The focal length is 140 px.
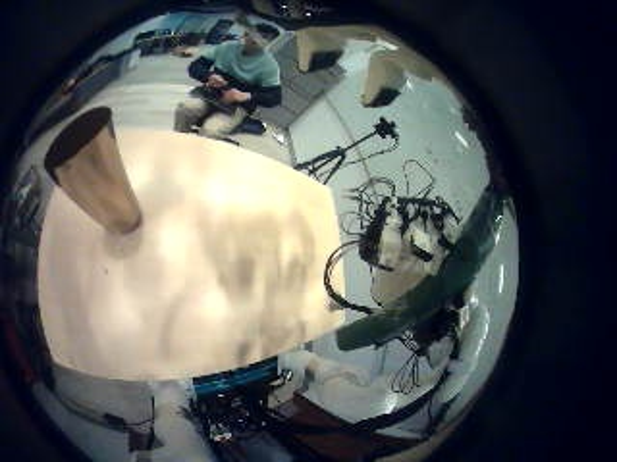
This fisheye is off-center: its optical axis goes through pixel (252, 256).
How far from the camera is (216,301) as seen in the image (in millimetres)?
369

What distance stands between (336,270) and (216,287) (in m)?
0.594

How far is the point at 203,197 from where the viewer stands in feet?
1.273

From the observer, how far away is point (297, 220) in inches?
22.55

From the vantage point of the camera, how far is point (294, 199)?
58.1cm

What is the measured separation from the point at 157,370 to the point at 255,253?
0.439 m

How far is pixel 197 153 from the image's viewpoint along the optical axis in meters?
0.393

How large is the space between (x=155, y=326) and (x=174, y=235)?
9.11 inches

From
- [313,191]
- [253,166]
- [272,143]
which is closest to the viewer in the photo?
[253,166]

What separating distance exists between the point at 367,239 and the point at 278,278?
1.074 feet

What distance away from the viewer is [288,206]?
556 millimetres

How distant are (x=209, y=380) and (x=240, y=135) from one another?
200.0cm

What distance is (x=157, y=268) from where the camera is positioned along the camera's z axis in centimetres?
30.6

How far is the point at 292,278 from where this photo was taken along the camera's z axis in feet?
1.677

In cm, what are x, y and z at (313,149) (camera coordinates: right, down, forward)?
(66.3, -122.7, 133.9)

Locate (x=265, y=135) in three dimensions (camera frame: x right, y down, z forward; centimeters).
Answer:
(12.5, -154.4, 150.1)

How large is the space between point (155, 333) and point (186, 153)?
20.89 inches

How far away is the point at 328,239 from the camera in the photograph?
2.205 feet

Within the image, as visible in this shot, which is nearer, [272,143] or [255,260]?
[255,260]

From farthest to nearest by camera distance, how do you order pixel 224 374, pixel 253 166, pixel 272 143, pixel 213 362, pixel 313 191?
pixel 272 143 > pixel 313 191 > pixel 253 166 > pixel 224 374 > pixel 213 362

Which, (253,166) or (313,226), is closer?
(253,166)

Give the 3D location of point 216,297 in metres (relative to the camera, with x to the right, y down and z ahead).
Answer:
(-0.102, 0.111, 0.370)

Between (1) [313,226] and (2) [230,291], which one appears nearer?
(2) [230,291]
